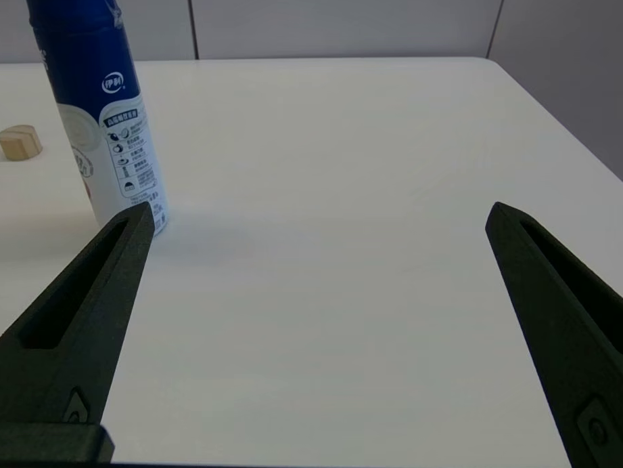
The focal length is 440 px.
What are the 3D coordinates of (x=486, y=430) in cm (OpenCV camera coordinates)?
(9.9, 11.2, 25.5)

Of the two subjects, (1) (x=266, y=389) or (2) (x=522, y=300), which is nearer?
(2) (x=522, y=300)

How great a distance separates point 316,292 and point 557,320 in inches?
8.80

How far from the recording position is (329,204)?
1.280 ft

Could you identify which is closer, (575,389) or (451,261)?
(575,389)

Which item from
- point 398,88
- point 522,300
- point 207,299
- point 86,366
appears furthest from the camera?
point 398,88

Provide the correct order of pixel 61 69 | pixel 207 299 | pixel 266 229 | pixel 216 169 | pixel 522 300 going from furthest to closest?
pixel 216 169 → pixel 266 229 → pixel 207 299 → pixel 61 69 → pixel 522 300

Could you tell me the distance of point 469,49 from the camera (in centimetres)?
66.3

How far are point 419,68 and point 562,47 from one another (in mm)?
217

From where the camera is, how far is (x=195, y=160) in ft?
1.442

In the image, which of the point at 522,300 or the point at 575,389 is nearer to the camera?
the point at 575,389

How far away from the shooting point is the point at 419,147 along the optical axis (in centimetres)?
46.7

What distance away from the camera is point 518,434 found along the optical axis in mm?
255

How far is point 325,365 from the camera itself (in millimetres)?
278

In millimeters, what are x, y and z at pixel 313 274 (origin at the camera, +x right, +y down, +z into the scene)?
(1, 31, 331)

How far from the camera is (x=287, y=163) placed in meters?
0.435

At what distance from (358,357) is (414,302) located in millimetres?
63

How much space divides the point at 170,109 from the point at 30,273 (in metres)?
0.276

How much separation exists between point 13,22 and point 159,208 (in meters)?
0.472

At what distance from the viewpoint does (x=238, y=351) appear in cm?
28.2

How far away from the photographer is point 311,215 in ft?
1.243

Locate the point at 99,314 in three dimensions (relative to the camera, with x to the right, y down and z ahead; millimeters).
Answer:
(-46, 17, 91)

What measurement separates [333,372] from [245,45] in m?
0.522
